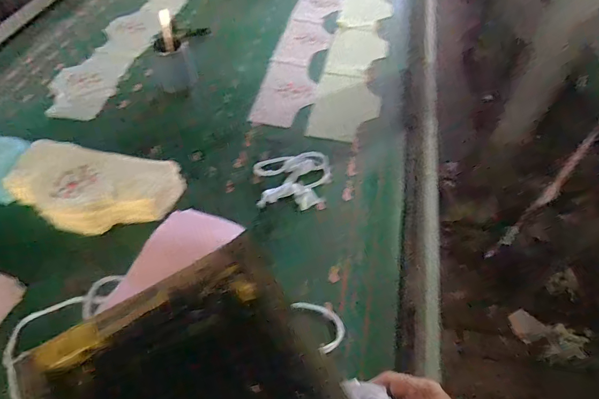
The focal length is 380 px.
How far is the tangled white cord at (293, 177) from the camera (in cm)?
81.7
